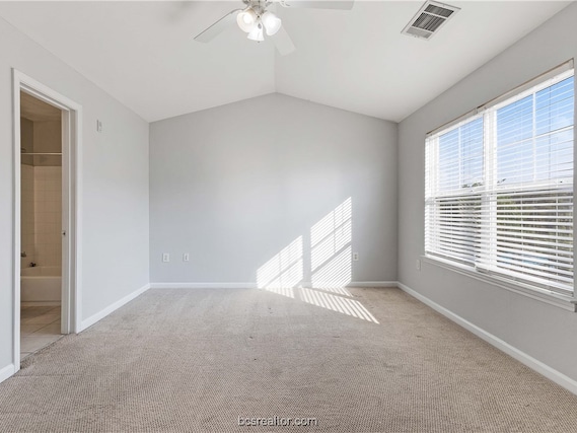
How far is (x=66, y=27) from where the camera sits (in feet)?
7.26

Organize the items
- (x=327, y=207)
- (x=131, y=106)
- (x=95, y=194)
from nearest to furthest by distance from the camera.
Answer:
(x=95, y=194) < (x=131, y=106) < (x=327, y=207)

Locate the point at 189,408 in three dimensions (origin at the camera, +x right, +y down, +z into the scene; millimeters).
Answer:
(-585, 1124, 1712)

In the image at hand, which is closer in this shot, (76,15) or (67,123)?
(76,15)

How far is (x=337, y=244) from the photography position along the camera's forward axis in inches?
178

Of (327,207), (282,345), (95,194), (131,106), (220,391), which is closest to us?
(220,391)

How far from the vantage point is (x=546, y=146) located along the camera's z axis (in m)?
2.17

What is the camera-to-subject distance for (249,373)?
2.09 meters

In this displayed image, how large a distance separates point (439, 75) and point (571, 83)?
124cm

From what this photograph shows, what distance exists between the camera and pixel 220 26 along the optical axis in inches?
82.4

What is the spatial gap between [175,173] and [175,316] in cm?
216

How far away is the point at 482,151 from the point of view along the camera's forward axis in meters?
2.83

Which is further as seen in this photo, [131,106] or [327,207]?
[327,207]

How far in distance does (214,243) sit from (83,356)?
7.56 ft

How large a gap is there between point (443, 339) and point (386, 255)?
1934 millimetres

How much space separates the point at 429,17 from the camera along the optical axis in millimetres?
2285

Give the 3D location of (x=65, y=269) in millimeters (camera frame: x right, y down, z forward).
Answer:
(-2135, 503, 2744)

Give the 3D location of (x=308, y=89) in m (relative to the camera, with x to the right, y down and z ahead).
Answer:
(0.27, -1.75, 4.09)

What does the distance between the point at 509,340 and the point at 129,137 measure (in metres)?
4.56

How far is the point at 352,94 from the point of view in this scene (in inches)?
154

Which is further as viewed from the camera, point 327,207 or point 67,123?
point 327,207

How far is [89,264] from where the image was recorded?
2.95 metres

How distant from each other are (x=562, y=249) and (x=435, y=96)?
2207 millimetres
